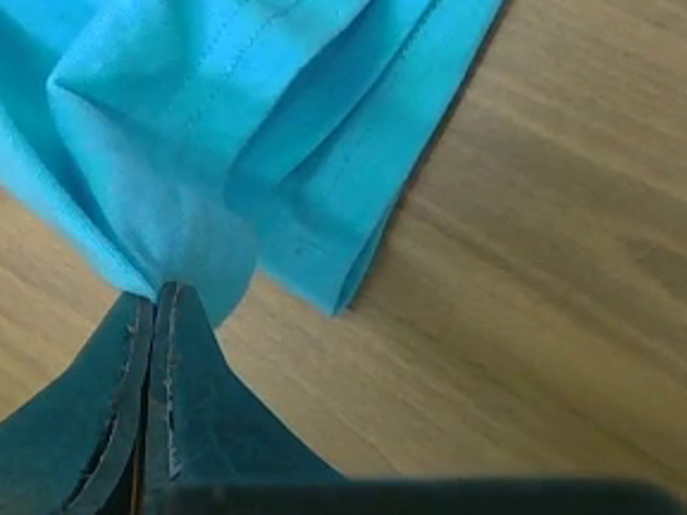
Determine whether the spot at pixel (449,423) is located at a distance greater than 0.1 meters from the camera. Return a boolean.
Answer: True
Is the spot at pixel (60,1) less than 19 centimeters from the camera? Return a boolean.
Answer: False
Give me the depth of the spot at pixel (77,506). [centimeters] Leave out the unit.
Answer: 6.6
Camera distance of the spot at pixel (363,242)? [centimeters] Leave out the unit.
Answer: 21.8
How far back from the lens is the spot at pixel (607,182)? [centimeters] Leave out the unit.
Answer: 20.6
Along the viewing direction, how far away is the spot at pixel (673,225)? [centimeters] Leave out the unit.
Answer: 20.2
